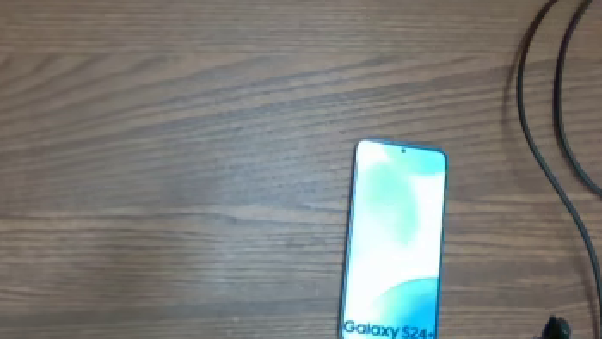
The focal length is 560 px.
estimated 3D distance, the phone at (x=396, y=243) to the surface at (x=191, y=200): 16.1 cm
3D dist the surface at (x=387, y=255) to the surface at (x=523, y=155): 14.8 cm
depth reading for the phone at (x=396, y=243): 44.0 cm
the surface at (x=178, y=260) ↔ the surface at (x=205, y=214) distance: 4.0 cm
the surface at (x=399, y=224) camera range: 44.2 cm
